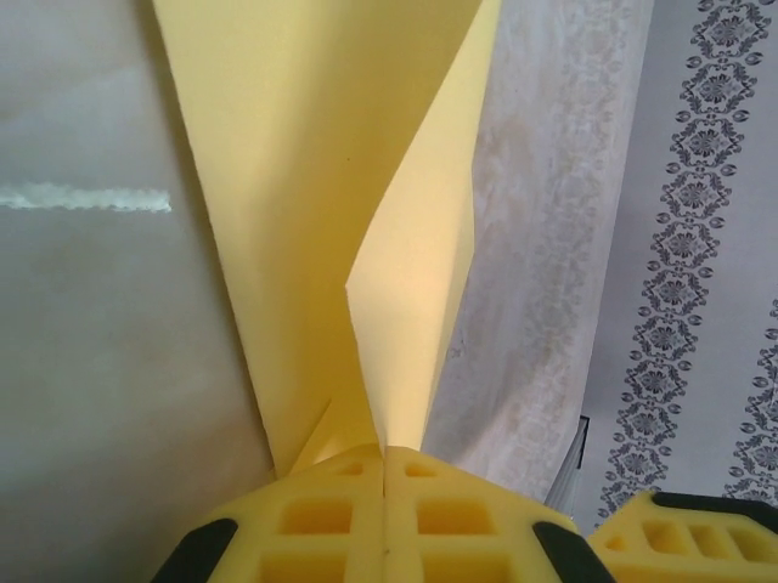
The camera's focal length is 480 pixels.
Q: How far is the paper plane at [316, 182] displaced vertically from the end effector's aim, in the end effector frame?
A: 5.4 cm up
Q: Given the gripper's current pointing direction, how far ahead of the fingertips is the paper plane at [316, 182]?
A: 0.8 cm
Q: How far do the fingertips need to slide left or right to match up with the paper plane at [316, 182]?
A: 1.1 cm to the left
